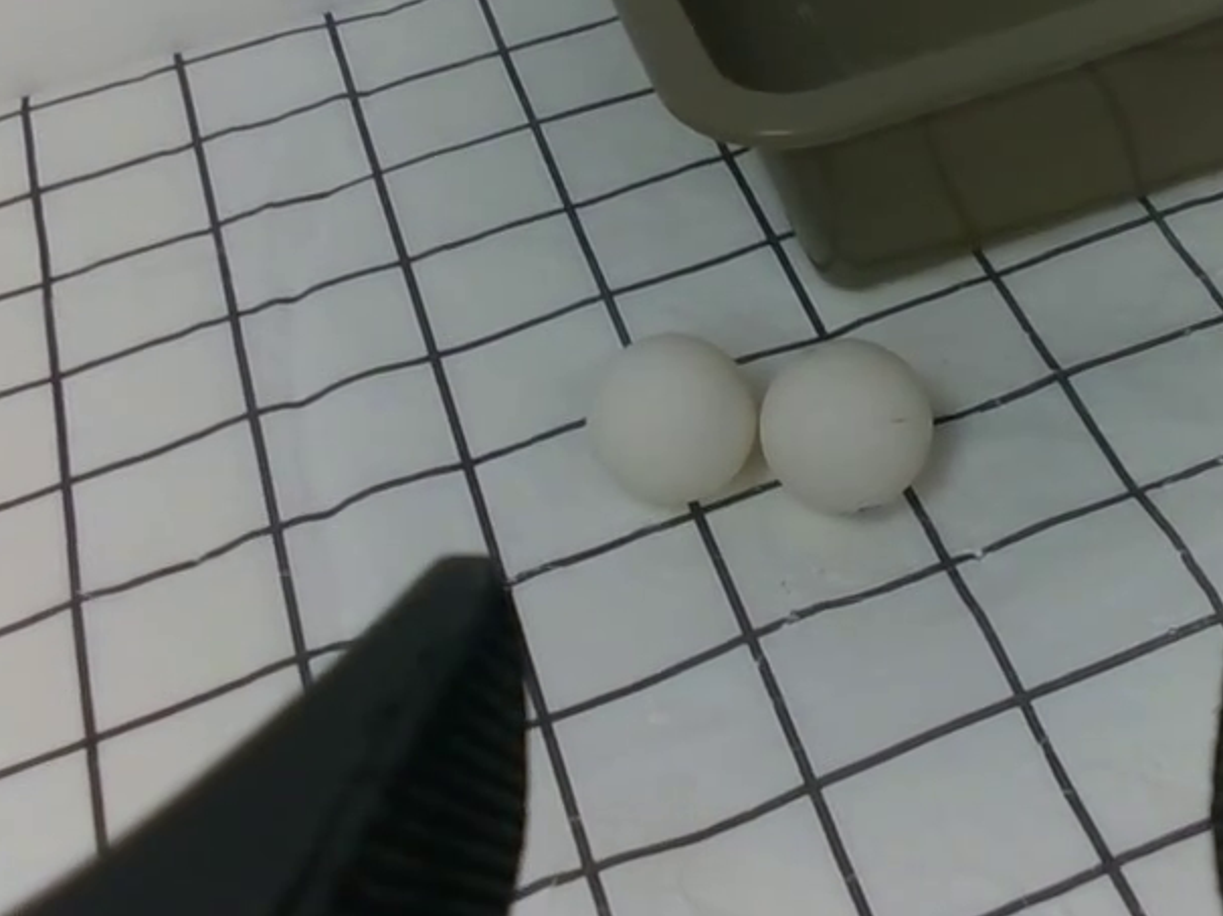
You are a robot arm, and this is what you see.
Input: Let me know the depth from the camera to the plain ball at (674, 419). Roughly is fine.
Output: about 42 centimeters
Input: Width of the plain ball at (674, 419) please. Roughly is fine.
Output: about 4 centimeters
